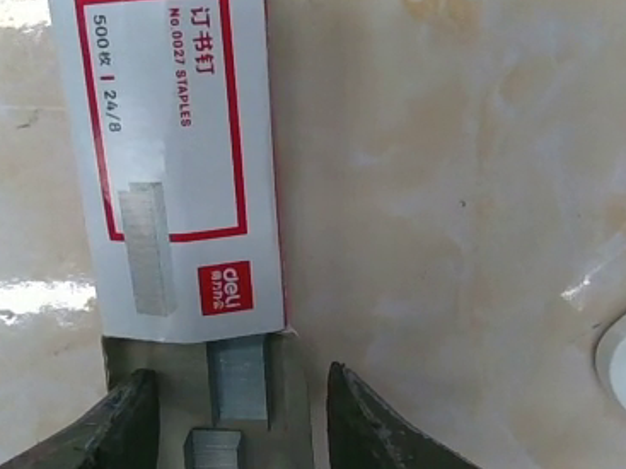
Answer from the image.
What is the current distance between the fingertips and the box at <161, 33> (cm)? 7.5
